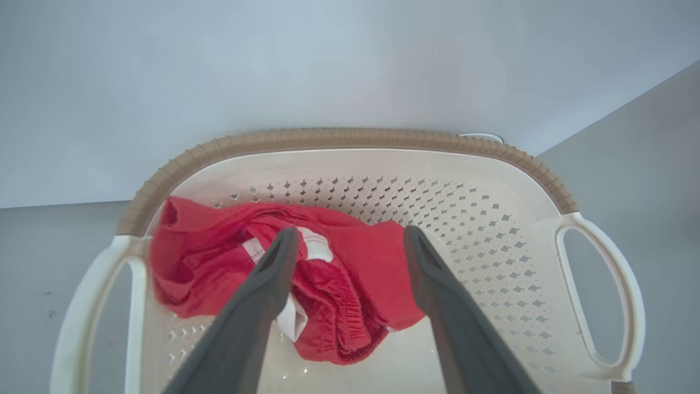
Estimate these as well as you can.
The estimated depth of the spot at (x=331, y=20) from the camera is 4.6 inches.
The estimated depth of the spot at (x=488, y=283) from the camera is 9.5 inches.
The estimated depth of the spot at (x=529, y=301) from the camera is 8.2 inches.
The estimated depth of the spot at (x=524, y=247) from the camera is 8.3 inches.
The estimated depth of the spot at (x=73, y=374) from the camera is 4.5 inches.
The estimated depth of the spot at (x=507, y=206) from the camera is 8.6 inches.
